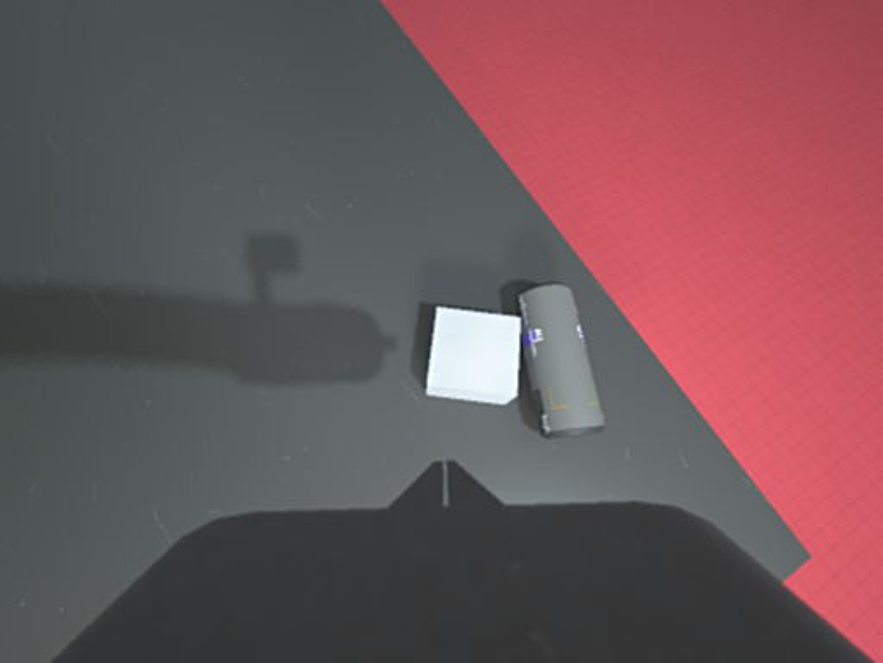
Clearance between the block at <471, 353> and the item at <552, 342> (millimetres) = 5
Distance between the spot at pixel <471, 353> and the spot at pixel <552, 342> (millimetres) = 70
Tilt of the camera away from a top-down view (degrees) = 20
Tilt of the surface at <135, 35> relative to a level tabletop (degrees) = 0
